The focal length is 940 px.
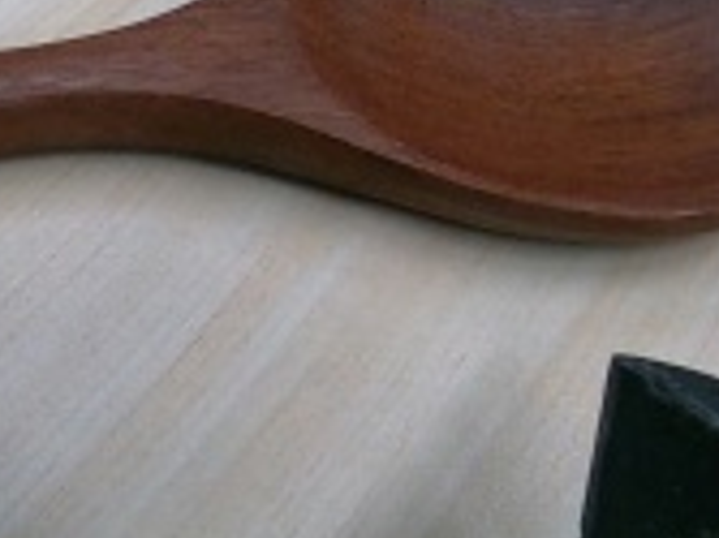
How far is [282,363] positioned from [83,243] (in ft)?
0.105

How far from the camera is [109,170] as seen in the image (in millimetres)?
133

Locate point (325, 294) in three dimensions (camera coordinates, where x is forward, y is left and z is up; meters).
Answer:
(0.131, 0.005, -0.004)

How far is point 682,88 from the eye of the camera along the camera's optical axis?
15.7 cm

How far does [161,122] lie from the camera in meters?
0.128

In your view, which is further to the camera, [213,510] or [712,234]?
[712,234]

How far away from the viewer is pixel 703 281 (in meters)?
0.148

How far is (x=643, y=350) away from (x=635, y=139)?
0.102 ft

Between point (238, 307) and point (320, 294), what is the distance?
12 millimetres

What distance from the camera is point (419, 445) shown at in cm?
12.3

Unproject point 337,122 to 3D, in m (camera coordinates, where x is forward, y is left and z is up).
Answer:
(0.130, 0.004, 0.020)

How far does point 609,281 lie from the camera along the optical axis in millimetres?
144

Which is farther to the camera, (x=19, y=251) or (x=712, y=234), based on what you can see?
(x=712, y=234)

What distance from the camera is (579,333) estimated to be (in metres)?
0.138

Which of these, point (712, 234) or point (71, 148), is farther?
point (712, 234)

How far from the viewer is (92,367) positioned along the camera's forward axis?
0.117m

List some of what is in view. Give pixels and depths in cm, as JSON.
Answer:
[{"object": "wooden spoon", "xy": [148, 71], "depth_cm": 12.7}]
